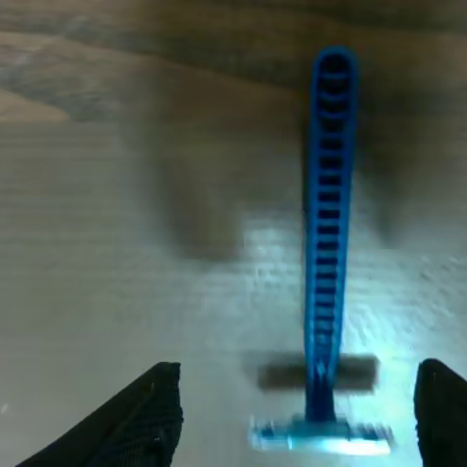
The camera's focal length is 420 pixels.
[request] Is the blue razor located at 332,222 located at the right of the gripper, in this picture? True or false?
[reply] true
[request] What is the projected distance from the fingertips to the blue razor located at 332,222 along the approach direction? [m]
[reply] 0.028 m more.
